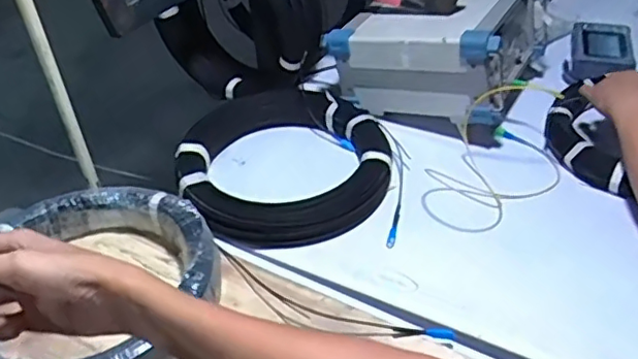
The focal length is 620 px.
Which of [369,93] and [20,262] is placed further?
[369,93]

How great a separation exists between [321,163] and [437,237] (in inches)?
9.89

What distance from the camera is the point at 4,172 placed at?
1900mm

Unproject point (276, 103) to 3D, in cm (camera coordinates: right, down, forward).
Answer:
(-7.4, -13.0, 106.4)

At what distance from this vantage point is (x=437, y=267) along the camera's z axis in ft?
2.722

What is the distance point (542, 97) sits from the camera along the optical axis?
3.283ft

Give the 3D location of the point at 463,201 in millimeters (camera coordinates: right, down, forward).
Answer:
(209, 32, 900)

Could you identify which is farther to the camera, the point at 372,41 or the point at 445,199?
the point at 372,41

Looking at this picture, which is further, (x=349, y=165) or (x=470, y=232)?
(x=349, y=165)

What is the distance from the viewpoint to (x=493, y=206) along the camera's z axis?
895 millimetres

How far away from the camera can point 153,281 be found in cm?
43.0

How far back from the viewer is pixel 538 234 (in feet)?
2.933

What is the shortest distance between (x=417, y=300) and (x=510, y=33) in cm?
52.7

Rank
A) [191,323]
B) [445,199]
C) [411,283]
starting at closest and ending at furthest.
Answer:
1. [191,323]
2. [411,283]
3. [445,199]

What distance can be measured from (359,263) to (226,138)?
37.6 centimetres

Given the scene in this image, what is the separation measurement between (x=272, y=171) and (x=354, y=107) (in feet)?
0.579

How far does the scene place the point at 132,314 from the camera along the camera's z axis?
0.430 m

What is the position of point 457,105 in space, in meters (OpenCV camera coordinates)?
(0.224, -0.119, 0.997)

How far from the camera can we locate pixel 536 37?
111.8cm

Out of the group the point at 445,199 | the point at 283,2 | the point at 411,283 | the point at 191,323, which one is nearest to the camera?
the point at 191,323

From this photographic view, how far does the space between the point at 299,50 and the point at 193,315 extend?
73.5 cm

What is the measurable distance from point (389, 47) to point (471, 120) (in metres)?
0.175

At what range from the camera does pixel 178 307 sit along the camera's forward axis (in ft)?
1.358
